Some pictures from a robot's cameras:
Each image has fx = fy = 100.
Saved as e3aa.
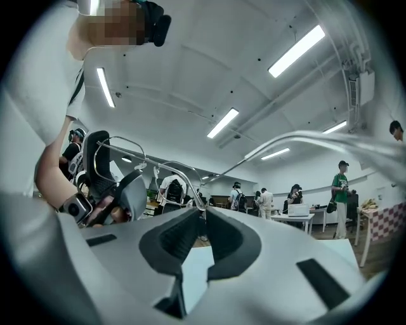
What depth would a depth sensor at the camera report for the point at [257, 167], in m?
5.14 m
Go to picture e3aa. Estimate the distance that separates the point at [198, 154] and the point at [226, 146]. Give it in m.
1.44 m
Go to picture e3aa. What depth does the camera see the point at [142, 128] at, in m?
3.33 m
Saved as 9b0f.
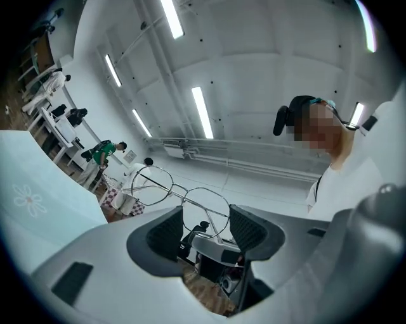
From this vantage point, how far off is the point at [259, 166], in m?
2.63 m
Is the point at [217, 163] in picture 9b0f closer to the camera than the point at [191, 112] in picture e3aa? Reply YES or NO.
NO
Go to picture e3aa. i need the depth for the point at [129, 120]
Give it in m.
3.18 m
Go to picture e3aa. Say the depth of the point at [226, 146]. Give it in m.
4.37 m
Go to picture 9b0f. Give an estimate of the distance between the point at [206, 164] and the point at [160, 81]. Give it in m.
3.17 m
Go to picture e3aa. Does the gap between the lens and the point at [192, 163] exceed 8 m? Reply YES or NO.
NO
